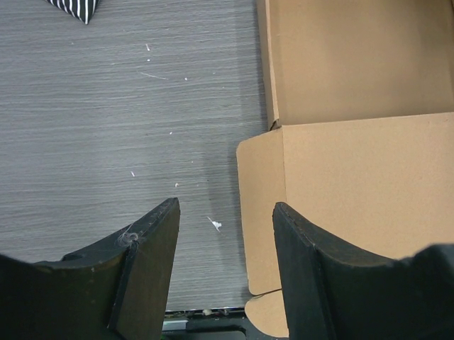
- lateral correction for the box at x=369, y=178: 15.3 centimetres to the right
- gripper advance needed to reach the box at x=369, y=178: 9.9 centimetres
